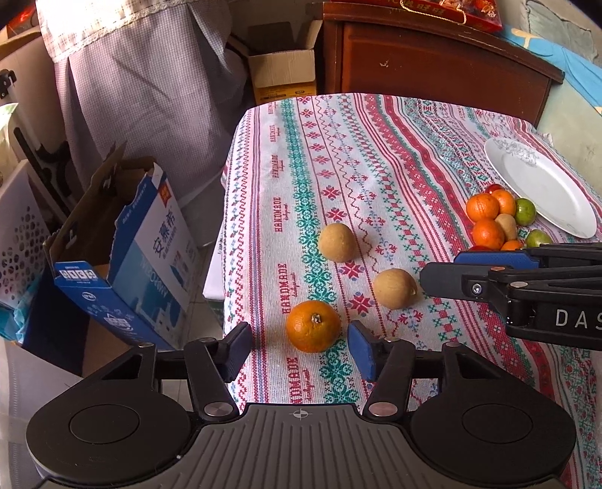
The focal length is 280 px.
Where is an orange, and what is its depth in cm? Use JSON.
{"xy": [312, 323], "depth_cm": 15.0}
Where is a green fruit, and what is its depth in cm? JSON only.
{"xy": [525, 214], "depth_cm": 21.6}
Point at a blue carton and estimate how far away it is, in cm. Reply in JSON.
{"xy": [124, 255], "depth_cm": 32.9}
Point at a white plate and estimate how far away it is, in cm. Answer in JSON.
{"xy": [536, 179], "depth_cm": 28.2}
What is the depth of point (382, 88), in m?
0.375
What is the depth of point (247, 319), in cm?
17.6
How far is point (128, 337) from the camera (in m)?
0.445
